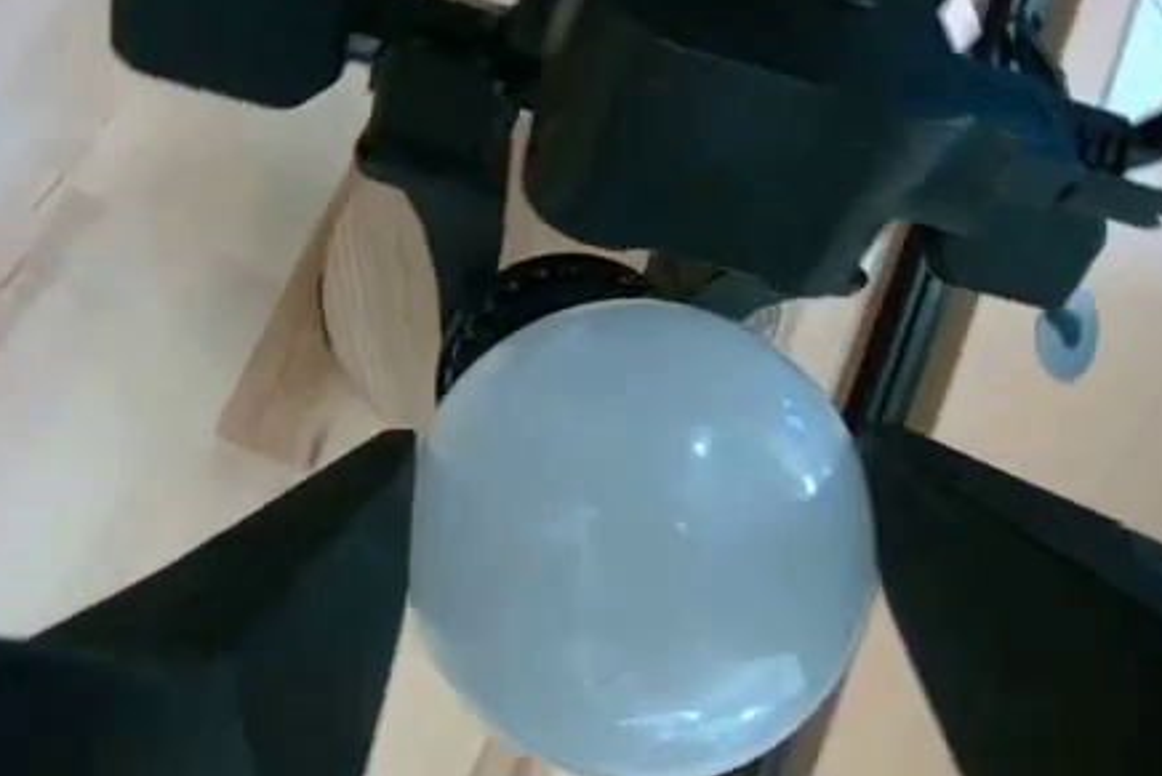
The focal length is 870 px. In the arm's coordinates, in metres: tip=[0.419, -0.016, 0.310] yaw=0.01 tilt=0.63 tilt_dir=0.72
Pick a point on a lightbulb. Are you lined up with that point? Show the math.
Lightbulb: pixel (643, 540)
Where the gripper would land, going straight down: (663, 467)
Error right in the image: about -0.010 m
Error up in the image: about -0.006 m
Image right, in the arm's axes = (cos(yaw), sin(yaw)) = (cos(0.01), sin(0.01)) = (1.000, 0.010)
Image up, in the arm's axes = (-sin(yaw), cos(yaw)) = (-0.010, 1.000)
Move = error right * image right + error up * image up = -0.010 * (1.000, 0.010) + (-0.006) * (-0.010, 1.000) = (-0.010, -0.006) m
Goal = tip + move = (0.419, -0.016) + (-0.010, -0.006) = (0.409, -0.022) m
Length of the move = sqrt((-0.010)^2 + (-0.006)^2) = 0.012 m
Lined up (within 0.02 m)? 0.012 < 0.02, so yes
